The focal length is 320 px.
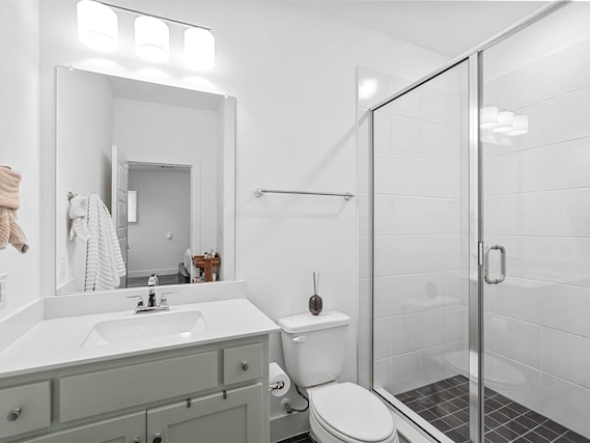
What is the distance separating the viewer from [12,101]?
117 cm

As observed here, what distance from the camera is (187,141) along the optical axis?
1.67m

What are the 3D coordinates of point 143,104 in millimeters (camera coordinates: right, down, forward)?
(-745, -578, 1574)

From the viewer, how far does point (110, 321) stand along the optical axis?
1.37 metres

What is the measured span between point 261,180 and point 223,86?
0.54m

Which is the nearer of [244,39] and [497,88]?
[497,88]

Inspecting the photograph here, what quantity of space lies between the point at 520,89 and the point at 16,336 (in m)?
2.32

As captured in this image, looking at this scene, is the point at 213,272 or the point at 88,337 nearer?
the point at 88,337

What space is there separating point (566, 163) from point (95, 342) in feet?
6.82

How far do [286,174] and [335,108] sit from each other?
0.57 m

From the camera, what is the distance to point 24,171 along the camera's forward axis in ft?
4.11

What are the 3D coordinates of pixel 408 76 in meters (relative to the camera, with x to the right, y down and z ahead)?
(0.83, -1.06, 2.30)

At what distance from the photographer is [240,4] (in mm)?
1765

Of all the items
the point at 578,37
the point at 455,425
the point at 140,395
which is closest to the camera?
the point at 140,395

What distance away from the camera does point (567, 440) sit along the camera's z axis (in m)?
1.39

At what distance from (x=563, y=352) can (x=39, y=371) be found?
207 centimetres

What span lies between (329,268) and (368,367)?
75 cm

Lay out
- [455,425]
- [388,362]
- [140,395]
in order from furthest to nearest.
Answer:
1. [388,362]
2. [455,425]
3. [140,395]

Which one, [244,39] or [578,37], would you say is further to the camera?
[244,39]

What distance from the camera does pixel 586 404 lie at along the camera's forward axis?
1.38 m

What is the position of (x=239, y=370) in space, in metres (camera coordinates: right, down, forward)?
(-0.22, 0.58, 1.23)

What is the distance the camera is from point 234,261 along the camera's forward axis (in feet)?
5.72

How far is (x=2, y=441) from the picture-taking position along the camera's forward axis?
3.07ft
